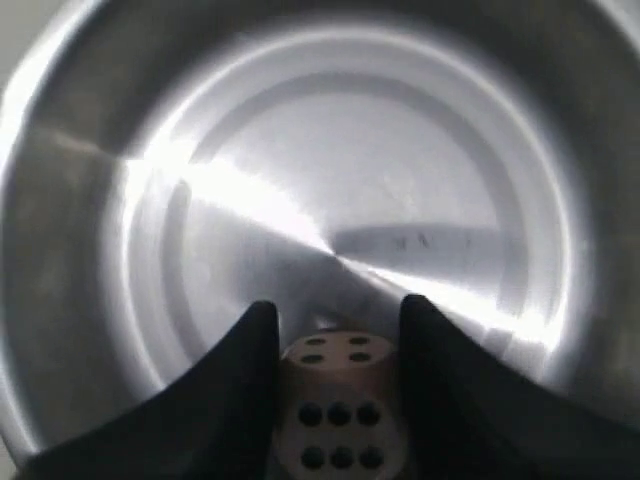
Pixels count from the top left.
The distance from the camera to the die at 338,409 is 100 millimetres.
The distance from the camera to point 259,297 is 160 millimetres.
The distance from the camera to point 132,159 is 159 millimetres.
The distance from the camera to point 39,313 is 135 millimetres.
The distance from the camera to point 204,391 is 76 millimetres.
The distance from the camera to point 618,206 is 131 millimetres.
